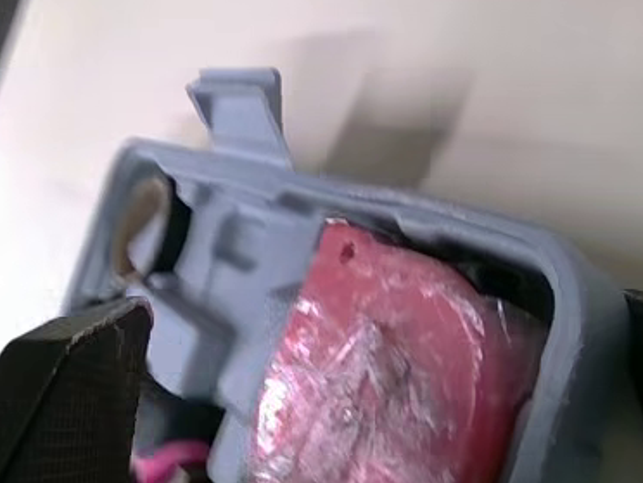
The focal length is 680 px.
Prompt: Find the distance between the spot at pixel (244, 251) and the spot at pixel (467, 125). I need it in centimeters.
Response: The distance is about 6.9 cm.

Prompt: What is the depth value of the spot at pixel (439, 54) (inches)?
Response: Roughly 5.6 in from the viewpoint.

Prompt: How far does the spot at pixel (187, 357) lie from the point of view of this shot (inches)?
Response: Maybe 6.6 in.

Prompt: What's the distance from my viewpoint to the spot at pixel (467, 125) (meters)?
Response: 0.131 m, roughly.

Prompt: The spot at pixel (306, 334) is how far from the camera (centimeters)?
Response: 12.5 cm, roughly.

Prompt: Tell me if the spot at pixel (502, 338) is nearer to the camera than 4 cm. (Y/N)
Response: N.

